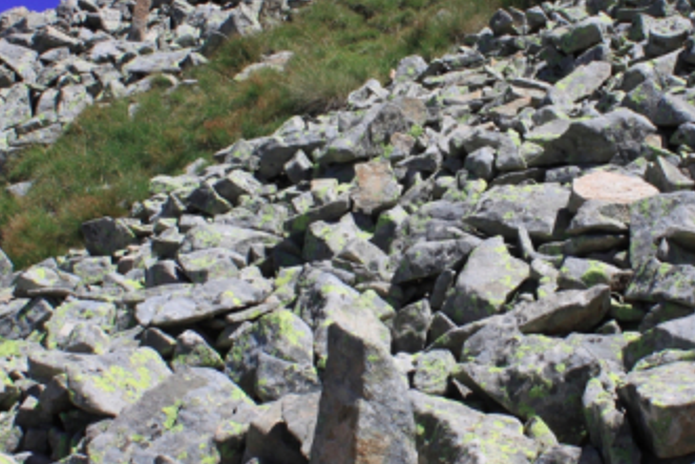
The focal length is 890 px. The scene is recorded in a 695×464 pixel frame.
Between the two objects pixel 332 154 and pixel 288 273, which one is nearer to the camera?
pixel 288 273

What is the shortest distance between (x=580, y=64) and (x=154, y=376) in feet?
24.8

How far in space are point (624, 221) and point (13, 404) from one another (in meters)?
4.67

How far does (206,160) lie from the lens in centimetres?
1394

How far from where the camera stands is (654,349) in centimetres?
489

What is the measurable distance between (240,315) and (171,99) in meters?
10.6

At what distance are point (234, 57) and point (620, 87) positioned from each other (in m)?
10.3

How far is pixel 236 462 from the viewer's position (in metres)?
5.15

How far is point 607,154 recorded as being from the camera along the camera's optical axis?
8.05 meters

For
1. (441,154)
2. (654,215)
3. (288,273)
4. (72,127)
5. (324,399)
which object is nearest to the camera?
(324,399)

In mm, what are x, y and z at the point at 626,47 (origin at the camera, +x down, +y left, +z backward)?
(-2428, -3661, -11234)

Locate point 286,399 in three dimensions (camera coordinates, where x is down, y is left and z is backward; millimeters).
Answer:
(958, 333, -5200)

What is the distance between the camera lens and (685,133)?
26.2 ft

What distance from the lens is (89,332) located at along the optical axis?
7.34 meters

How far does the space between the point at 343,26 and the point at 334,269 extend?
11931 mm

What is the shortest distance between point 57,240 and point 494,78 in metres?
6.36

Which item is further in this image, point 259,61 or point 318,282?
point 259,61

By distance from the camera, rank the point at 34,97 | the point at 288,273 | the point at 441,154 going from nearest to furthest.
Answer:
the point at 288,273 < the point at 441,154 < the point at 34,97

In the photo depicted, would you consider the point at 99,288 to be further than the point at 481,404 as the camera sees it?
Yes

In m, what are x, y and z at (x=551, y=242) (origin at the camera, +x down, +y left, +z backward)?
(0.08, -1.61, -6.87)

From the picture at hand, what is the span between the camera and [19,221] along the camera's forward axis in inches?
529

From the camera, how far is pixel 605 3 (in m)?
13.0

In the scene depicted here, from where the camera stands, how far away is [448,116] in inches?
439
